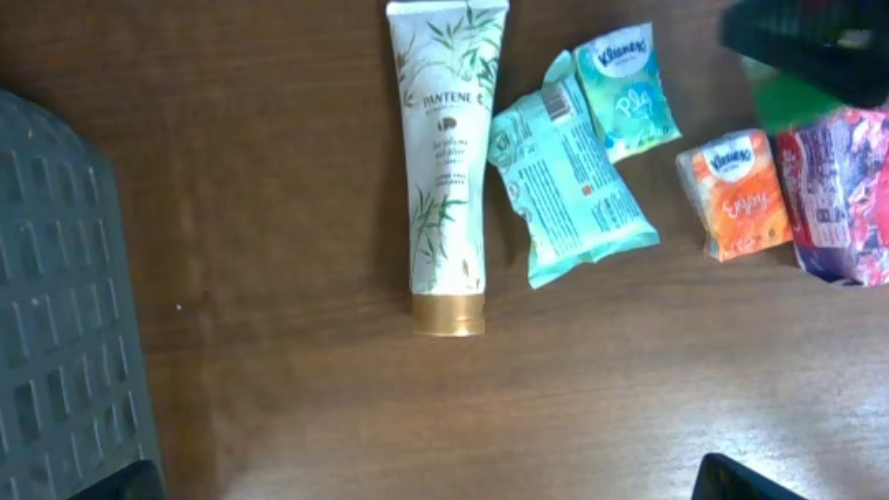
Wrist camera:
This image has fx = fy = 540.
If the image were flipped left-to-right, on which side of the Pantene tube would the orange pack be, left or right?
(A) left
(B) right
A
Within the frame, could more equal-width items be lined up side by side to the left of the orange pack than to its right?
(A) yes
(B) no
A
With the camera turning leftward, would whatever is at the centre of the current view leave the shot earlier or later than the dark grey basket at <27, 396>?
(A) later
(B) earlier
B
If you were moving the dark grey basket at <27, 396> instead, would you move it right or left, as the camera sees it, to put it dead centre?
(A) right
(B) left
A
